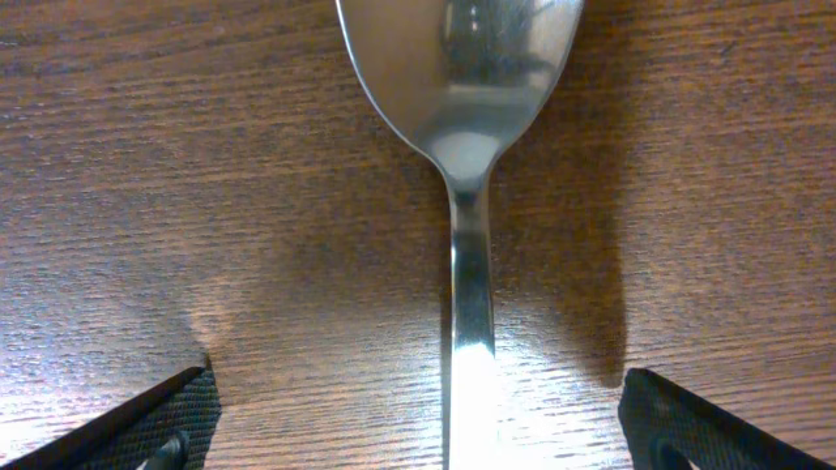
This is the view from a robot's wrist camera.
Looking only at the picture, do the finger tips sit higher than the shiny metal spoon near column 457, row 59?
no
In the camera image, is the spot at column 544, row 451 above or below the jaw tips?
below
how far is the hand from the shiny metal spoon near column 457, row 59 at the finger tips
7 centimetres
